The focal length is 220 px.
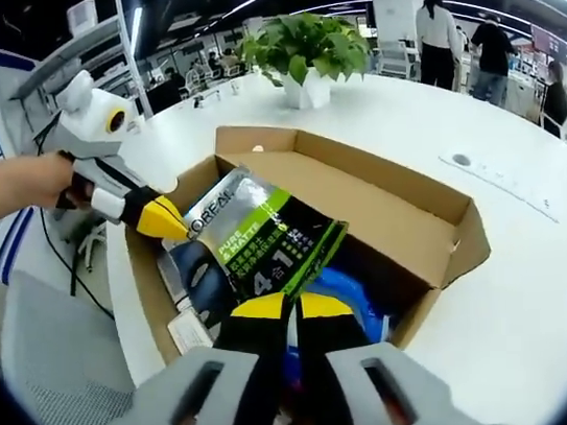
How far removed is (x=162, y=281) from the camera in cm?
22.2

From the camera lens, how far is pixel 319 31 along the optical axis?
0.405m

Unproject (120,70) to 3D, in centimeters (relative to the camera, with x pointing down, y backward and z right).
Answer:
(-122.1, -123.9, -147.7)

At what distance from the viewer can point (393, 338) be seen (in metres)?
0.110

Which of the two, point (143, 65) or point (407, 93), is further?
point (143, 65)

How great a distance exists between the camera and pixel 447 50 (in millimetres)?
1221

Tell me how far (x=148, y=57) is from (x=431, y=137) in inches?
268.54

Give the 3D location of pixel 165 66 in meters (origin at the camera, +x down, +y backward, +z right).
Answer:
(-3.965, -4.450, -3.335)

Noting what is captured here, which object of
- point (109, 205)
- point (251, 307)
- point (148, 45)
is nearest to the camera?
point (251, 307)

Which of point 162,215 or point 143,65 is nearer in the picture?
point 162,215

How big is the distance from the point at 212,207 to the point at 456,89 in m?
3.407

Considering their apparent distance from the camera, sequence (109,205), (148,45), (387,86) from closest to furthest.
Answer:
(109,205) < (387,86) < (148,45)

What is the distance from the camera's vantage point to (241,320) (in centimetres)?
8.1

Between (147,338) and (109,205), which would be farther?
(147,338)

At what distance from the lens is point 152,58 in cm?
415.8

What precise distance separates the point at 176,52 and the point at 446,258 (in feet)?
22.553

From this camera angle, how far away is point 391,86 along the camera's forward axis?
687 millimetres

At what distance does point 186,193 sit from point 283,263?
0.643ft

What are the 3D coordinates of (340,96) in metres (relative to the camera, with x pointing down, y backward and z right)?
(-0.389, -0.650, 0.193)

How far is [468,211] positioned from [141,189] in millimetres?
344

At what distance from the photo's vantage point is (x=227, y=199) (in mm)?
196

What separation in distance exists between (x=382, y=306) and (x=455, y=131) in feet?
1.592

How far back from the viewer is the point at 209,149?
52.5 centimetres
